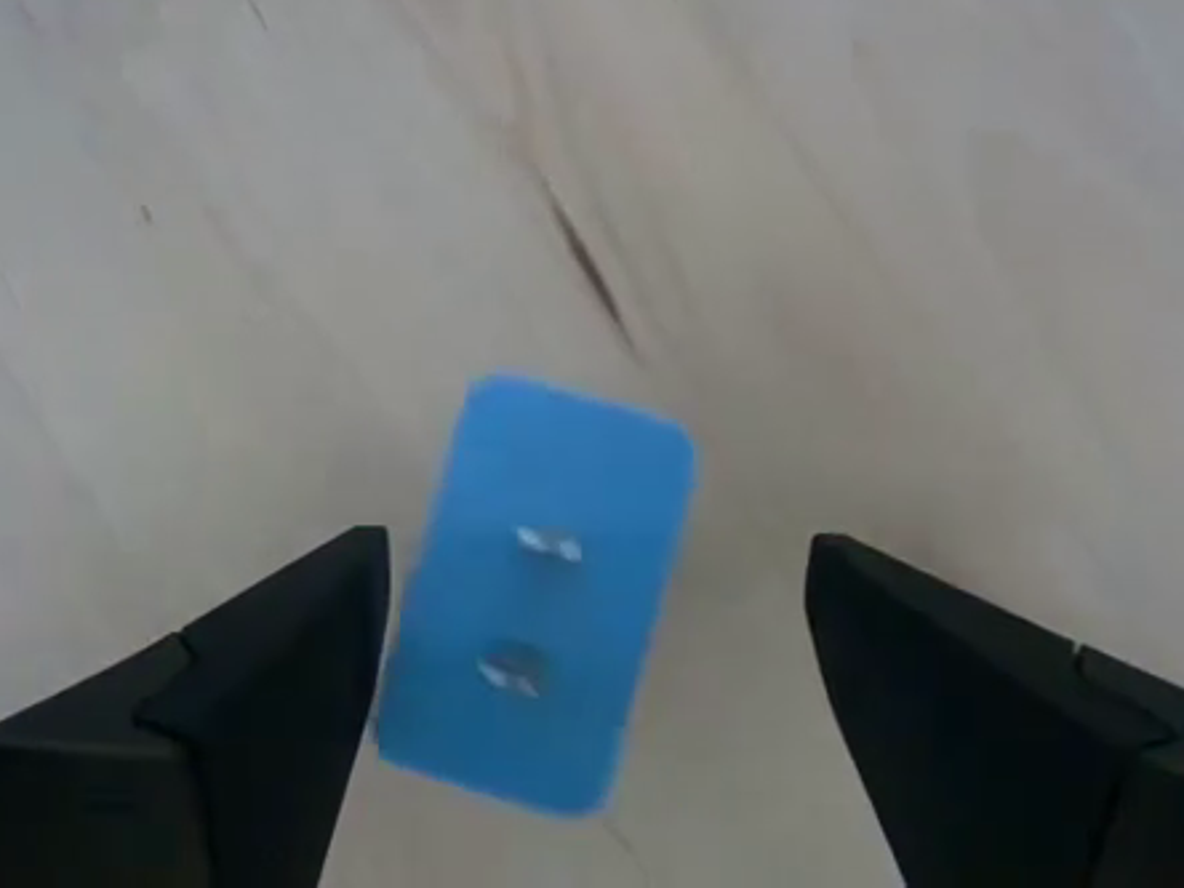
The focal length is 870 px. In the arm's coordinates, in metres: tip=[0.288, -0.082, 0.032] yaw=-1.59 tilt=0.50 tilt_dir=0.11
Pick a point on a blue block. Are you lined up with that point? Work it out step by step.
Blue block: pixel (534, 590)
Spot straight below the gripper: (594, 567)
Offset right in the picture ≈ -0.007 m
Offset up in the picture ≈ -0.002 m
Picture right, in the arm's axes = (cos(yaw), sin(yaw)) = (cos(-1.59), sin(-1.59)) = (-0.019, -1.000)
Picture up, in the arm's axes = (-sin(yaw), cos(yaw)) = (1.000, -0.019)
Move = offset right · picture right + offset up · picture up = -0.007 · (-0.019, -1.000) + (-0.002) · (1.000, -0.019) = (-0.002, 0.007) m
New position = tip + move = (0.288, -0.082) + (-0.002, 0.007) = (0.286, -0.075) m
Distance to move = √((-0.002)² + 0.007²) = 0.007 m
Lined up (within 0.02 m)? 0.007 < 0.02, so yes
